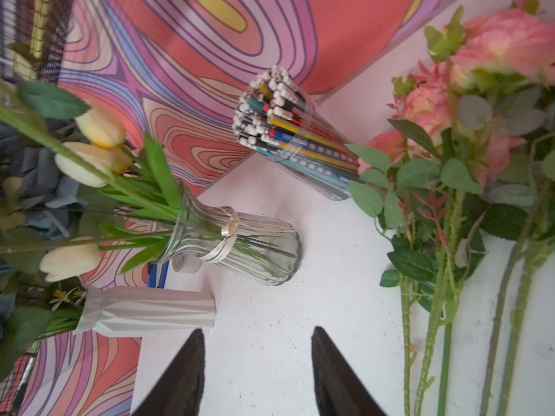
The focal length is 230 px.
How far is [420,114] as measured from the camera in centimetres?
25.6

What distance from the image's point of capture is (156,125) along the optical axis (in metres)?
0.542

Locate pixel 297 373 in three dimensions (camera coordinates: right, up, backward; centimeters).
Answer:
(2.6, -22.1, -33.6)

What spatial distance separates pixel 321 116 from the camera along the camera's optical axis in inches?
10.74

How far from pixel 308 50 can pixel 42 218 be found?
1.455 ft

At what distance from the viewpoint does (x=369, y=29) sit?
393mm

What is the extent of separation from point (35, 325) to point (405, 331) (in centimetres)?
40.3

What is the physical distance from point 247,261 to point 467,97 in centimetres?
28.5

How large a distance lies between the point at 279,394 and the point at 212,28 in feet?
1.793

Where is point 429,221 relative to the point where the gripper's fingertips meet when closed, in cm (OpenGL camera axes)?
(14.5, 3.9, -12.9)

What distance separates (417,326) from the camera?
26.0 cm

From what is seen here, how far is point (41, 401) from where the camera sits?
556 millimetres

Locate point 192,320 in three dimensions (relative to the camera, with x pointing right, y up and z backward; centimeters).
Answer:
(-17.6, -21.6, -46.4)

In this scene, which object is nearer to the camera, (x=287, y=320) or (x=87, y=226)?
(x=87, y=226)

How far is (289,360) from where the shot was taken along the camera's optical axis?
1.144 ft

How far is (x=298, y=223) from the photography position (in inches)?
16.26

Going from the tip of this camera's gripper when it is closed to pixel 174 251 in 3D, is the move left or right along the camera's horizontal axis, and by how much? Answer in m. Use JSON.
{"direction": "left", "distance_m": 0.109}

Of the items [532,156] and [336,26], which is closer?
[532,156]

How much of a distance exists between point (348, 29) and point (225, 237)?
37.0 cm

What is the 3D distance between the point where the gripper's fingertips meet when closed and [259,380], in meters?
0.352

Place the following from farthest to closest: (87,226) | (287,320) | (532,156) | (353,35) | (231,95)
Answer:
(231,95) > (353,35) > (287,320) > (87,226) > (532,156)

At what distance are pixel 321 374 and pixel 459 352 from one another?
0.746ft

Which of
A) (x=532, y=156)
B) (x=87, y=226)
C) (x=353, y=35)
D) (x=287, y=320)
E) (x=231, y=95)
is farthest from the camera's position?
(x=231, y=95)

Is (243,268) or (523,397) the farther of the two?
(243,268)

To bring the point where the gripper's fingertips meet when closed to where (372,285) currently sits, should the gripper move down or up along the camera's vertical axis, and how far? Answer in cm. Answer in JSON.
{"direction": "down", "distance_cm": 4.0}

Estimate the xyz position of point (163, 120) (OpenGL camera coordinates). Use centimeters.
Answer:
(-27.1, 19.3, -53.3)

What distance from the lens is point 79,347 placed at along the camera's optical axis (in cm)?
64.5
